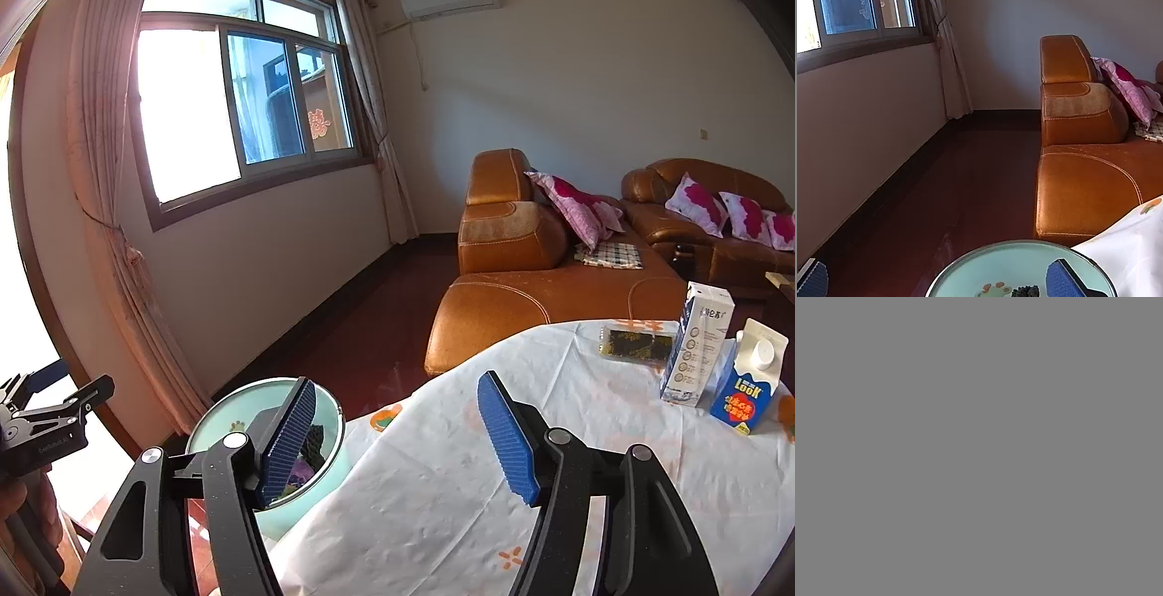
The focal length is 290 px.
The basin near (959, 296) is how far from the camera?
A: 70cm
B: 35cm
B: 35cm
Kindly provide the distance between pixel (964, 280) and pixel (800, 121).
A: 56cm
B: 103cm
C: 188cm
D: 31cm
B: 103cm
Nearer to camera: pixel (949, 19), or pixel (800, 121)?
A: pixel (800, 121)
B: pixel (949, 19)
A: pixel (800, 121)
I'd like the distance from the camera to pixel (1033, 18).
A: 246cm
B: 368cm
A: 246cm
Tell me how much more distant pixel (1141, 189) is than pixel (964, 280).
A: 103cm
B: 52cm
B: 52cm
